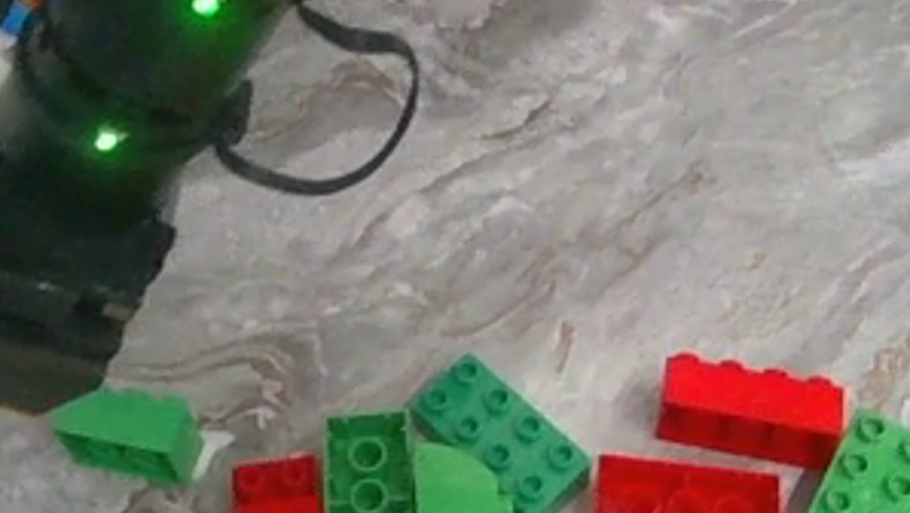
Pushing the red lego at (719, 404) rightward: does that bring it nearer the image centre? Return JSON.
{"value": "no"}
From the camera, which is not to the right of the other, the green lego at (135, 435) or the green brick at (868, 505)? Return JSON.
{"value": "the green lego"}
Which way, left or right, would the green brick at (868, 505) travel in the picture if someone kicked it straight at the red lego at (719, 404)? Return JSON.
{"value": "left"}
To tow the green lego at (135, 435) toward the nearer side edge of the picture, do you pull it left? Return JSON.
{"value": "yes"}
